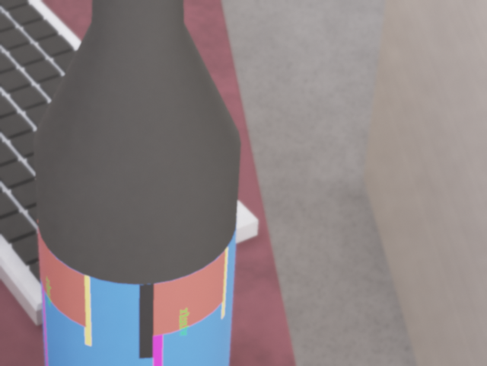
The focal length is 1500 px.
(1) Where along the depth axis is pixel column 176, row 52, counting from the camera? Roughly is fine. Tell me briefly.
Solution: Depth: 511 millimeters.
(2) Where along the depth axis is pixel column 138, row 287, counting from the camera? Roughly is fine. Tell me briefly.
Solution: Depth: 543 millimeters.
(3) Where along the depth axis is pixel column 14, row 51, counting from the camera? Roughly is fine. Tell me briefly.
Solution: Depth: 882 millimeters.
(4) Where along the depth axis is pixel column 462, row 305, counting from the camera? Roughly is fine. Tell me briefly.
Solution: Depth: 1524 millimeters.
(5) Where along the depth axis is pixel column 118, row 33, counting from the camera? Roughly is fine. Tell me briefly.
Solution: Depth: 501 millimeters.
